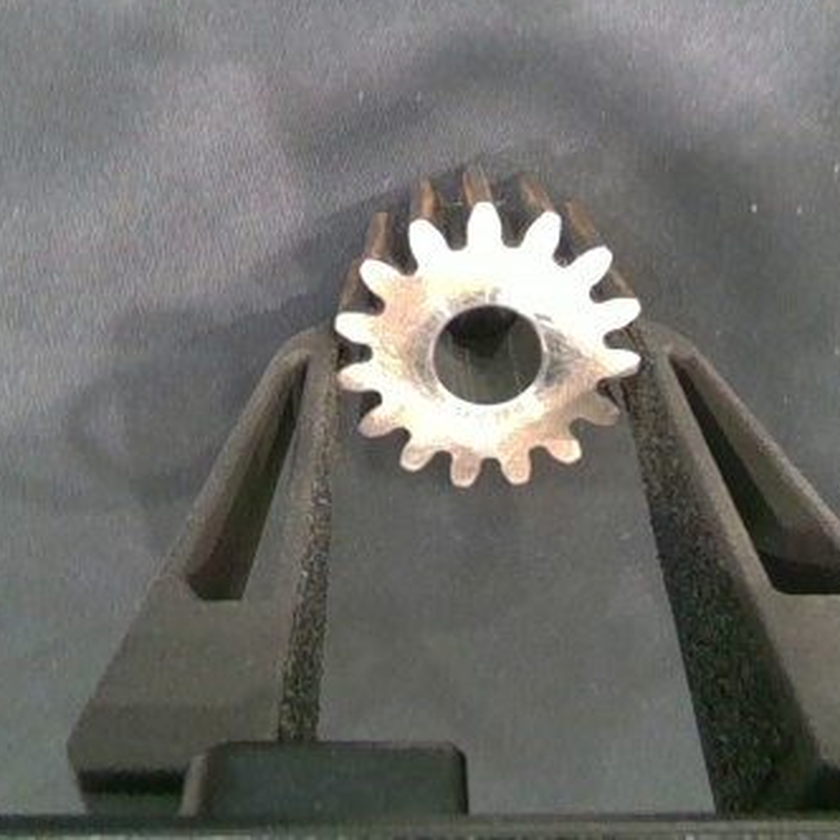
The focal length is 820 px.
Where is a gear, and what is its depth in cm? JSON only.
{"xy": [489, 274], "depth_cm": 10.8}
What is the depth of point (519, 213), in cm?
11.5
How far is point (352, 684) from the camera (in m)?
0.17
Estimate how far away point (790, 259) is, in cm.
12.9
